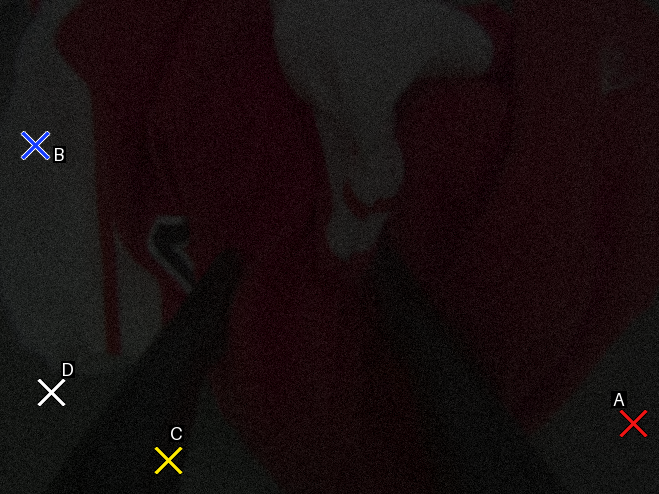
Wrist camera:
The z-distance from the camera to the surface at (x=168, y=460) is 6.2 cm.
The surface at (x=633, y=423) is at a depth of 13.8 cm.
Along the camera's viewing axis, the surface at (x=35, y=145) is 9.3 cm out.
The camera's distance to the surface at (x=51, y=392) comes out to 11.9 cm.
